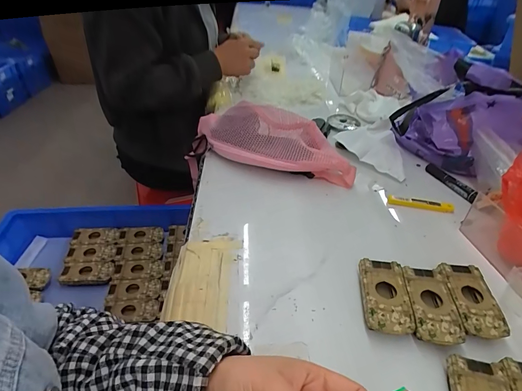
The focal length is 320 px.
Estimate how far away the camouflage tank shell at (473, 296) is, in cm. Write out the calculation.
Edge pixels: (457, 265), (492, 339)
Physical size parallel to the image plane ≈ 9.8 cm
Size in the image = √((492 - 457)² + (339 - 265)²) = 82 px
Depth = focal length × physical size / size in the image = 320 × 9.8 / 82 = 38.2 cm
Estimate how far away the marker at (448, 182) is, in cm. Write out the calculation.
Edge pixels: (425, 166), (475, 198)
Physical size parallel to the image plane ≈ 10.6 cm
Size in the image = √((475 - 425)² + (198 - 166)²) = 59 px
Depth = focal length × physical size / size in the image = 320 × 10.6 / 59 = 57.5 cm
